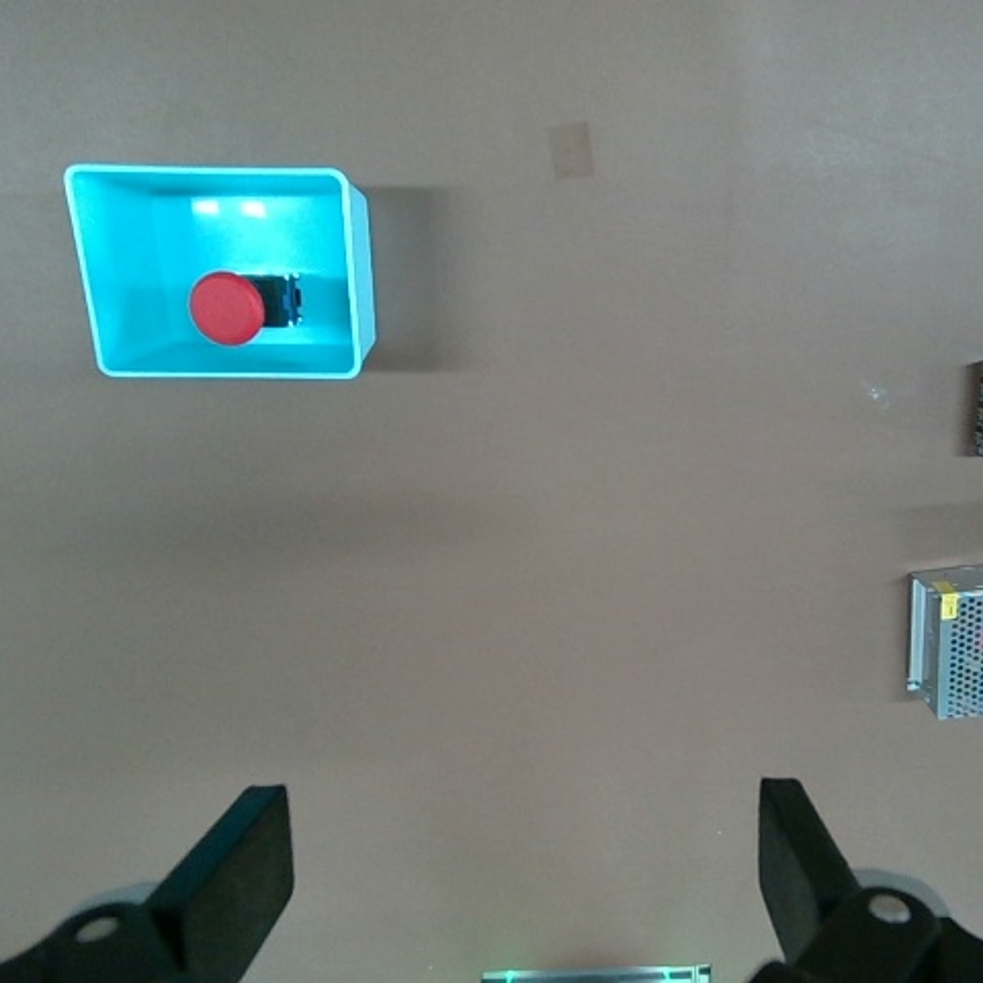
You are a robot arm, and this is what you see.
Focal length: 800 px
<question>What is the distance that the fingertips are from the red button at pixel 226,297? Measure in inches.</question>
<answer>I estimate 13.5 inches.</answer>
